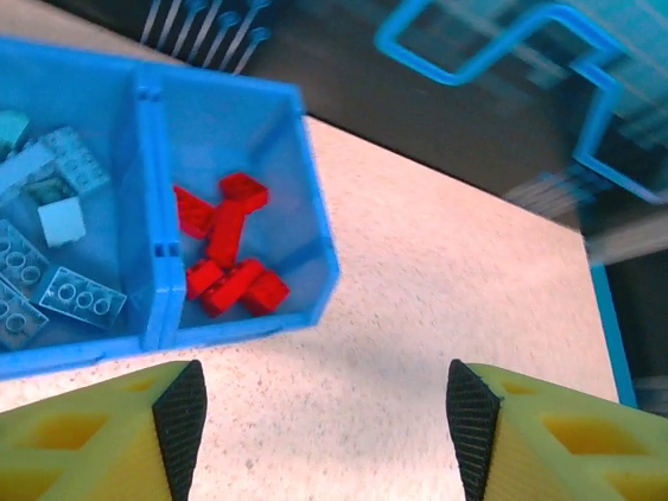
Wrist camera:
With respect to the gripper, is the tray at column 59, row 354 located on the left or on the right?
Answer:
Left.
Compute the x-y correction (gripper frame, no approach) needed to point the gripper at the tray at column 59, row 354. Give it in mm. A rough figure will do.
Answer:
Left 192 mm, down 166 mm.
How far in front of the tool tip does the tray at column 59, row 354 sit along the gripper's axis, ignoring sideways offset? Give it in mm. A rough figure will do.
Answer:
177 mm.
